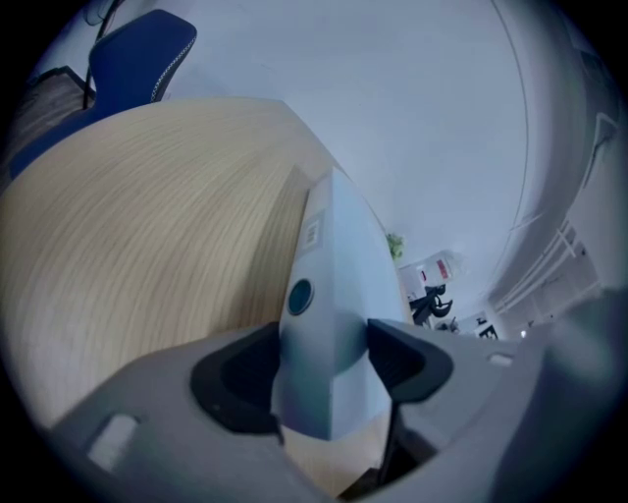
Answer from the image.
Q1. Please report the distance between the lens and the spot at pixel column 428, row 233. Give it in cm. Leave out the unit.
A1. 102.4

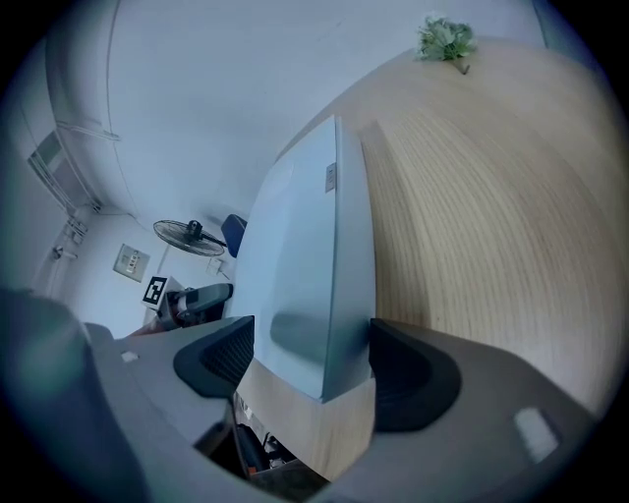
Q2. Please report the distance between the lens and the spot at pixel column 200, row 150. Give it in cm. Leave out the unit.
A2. 77.5

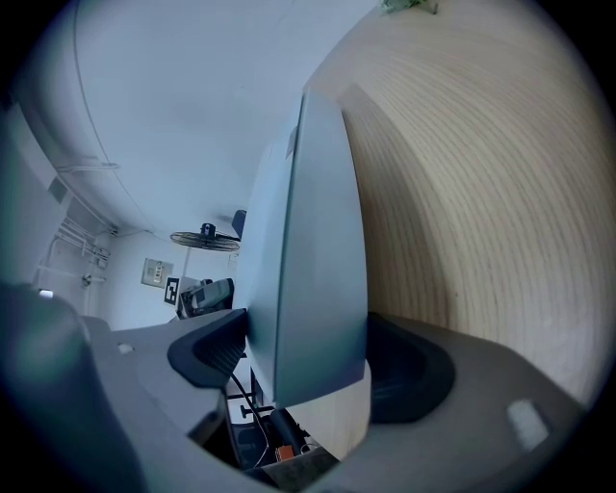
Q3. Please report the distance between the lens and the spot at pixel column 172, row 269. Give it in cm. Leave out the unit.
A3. 235.5

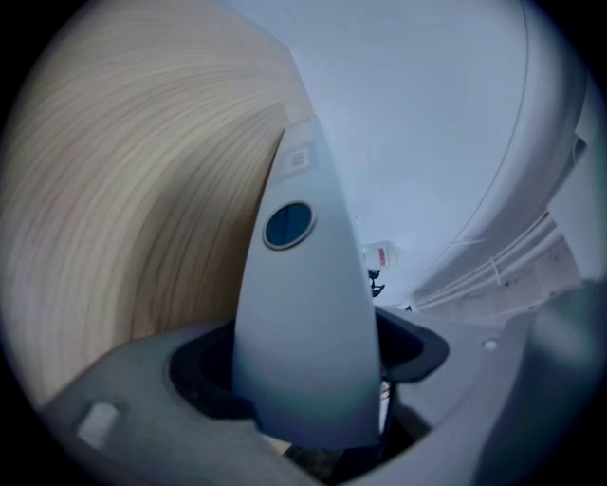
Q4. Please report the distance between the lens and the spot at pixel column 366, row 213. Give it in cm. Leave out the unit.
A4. 108.8

